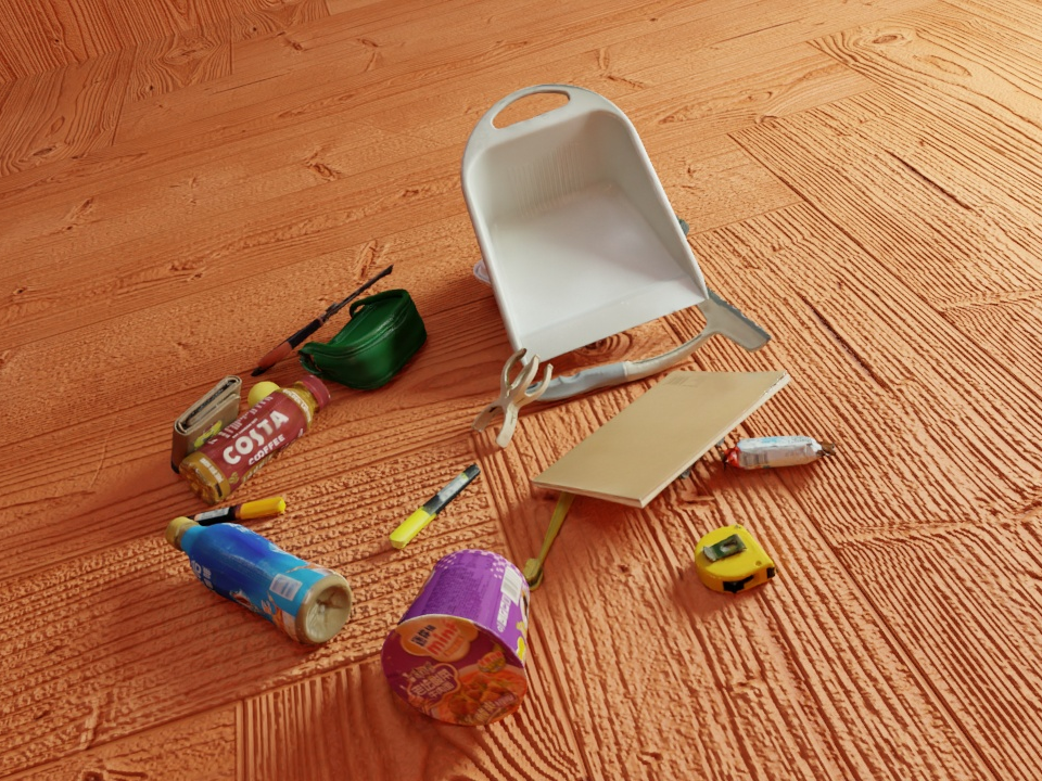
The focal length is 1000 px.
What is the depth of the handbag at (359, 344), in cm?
116.6
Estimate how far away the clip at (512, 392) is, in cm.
101.8
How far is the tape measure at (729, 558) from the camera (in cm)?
81.9
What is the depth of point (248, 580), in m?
0.87
